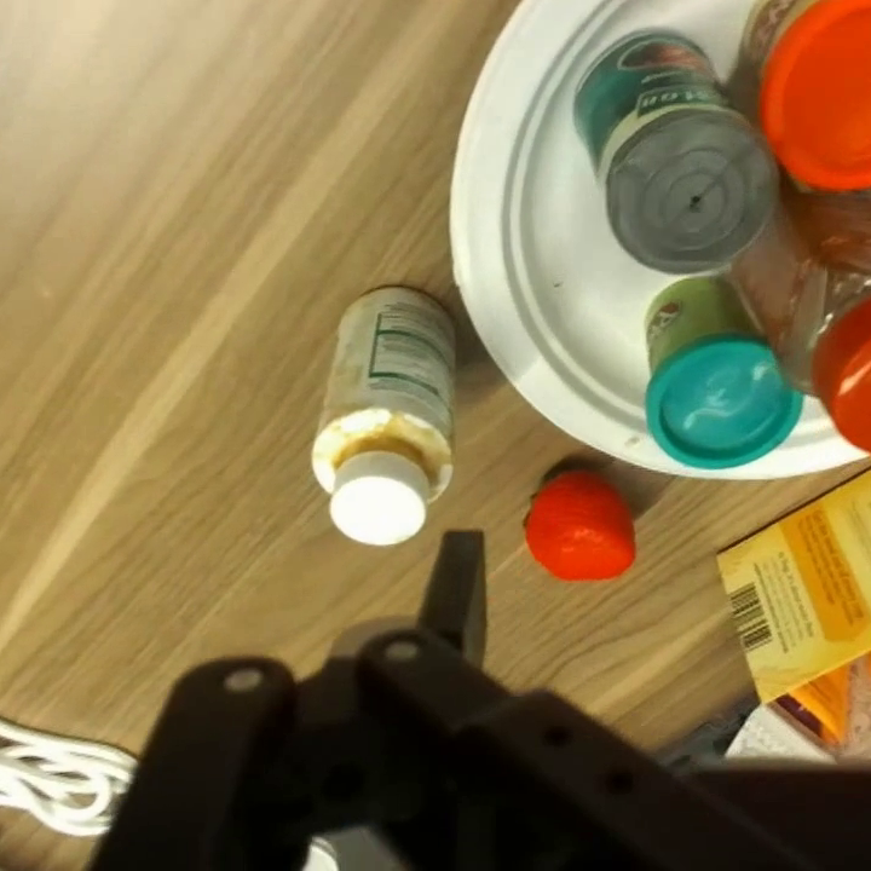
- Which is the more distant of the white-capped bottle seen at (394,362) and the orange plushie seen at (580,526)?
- the orange plushie
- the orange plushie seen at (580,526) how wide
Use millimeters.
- approximately 42 millimeters
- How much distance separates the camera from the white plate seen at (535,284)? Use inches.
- approximately 11.9 inches
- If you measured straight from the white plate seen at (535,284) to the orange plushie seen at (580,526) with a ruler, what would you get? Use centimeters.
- approximately 9.6 centimeters
